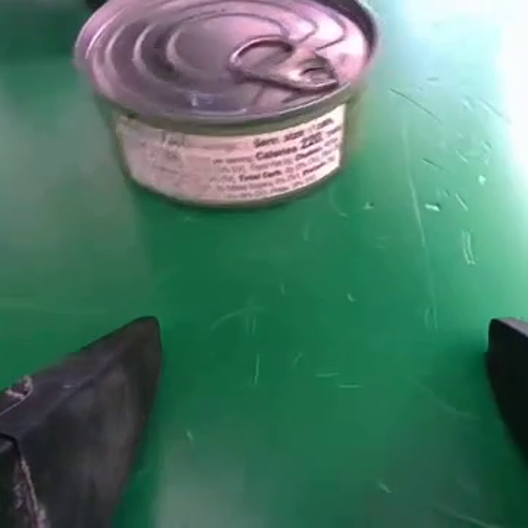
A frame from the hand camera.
Input: Work out how far left or right the silver can is from the claw.
Options: right 3 cm | left 3 cm
Output: left 3 cm
Input: Compute the depth of the pull-tab in camera coordinates.
Options: 25 cm | 12 cm
Output: 12 cm
Input: Estimate the camera's range to the silver can.
Options: 12 cm | 7 cm | 38 cm | 21 cm
Output: 12 cm
Input: gripper axis vs the pull-tab: inside 3.6 cm?
Options: Yes | No
Output: No
